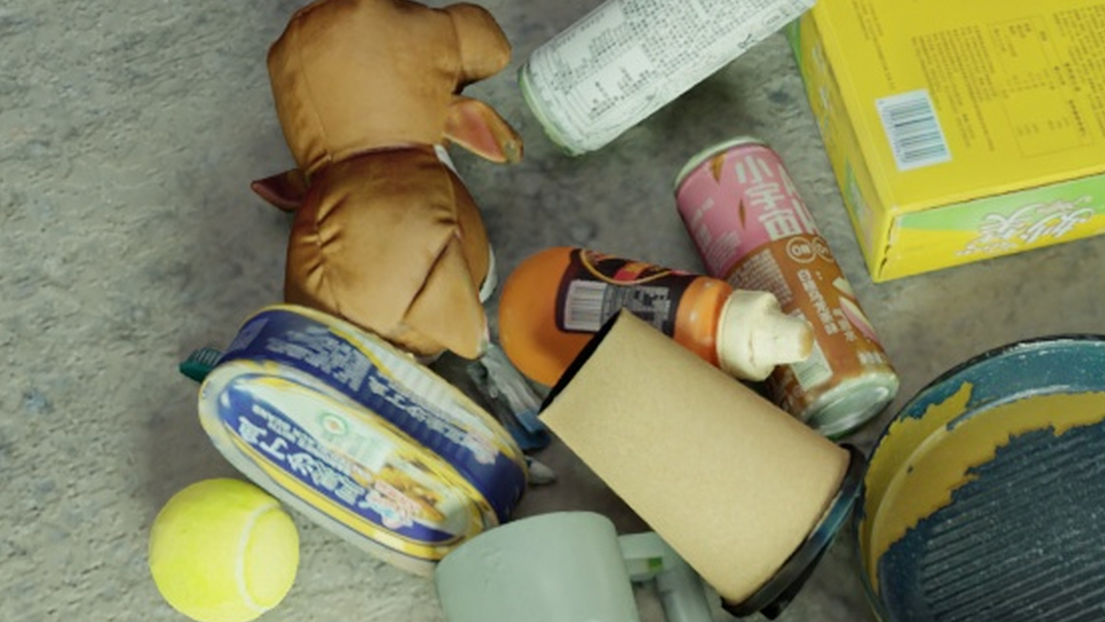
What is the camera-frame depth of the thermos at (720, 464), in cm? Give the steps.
Edges: (560, 379), (822, 556)
True size across the line of sight ~ 13.8 cm
Size in pixels = sqrt((822 - 560)**2 + (556 - 379)**2) = 316 px
Focal length ~ 1840 px
Distance from the camera = focal length * true size / size in pixels = 1840 * 13.8 / 316 = 80.4 cm
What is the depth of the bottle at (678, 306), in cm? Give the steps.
Edges: (496, 330), (805, 322)
True size across the line of sight ~ 14.2 cm
Size in pixels = sqrt((805 - 496)**2 + (330 - 322)**2) = 309 px
Distance from the camera = focal length * true size / size in pixels = 1840 * 14.2 / 309 = 84.6 cm
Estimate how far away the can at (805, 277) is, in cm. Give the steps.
Edges: (708, 147), (859, 429)
True size across the line of sight ~ 15.4 cm
Size in pixels = sqrt((859 - 708)**2 + (429 - 147)**2) = 320 px
Distance from the camera = focal length * true size / size in pixels = 1840 * 15.4 / 320 = 88.5 cm
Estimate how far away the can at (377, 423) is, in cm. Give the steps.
Edges: (225, 346), (497, 525)
True size across the line of sight ~ 14.4 cm
Size in pixels = sqrt((497 - 225)**2 + (525 - 346)**2) = 326 px
Distance from the camera = focal length * true size / size in pixels = 1840 * 14.4 / 326 = 81.3 cm
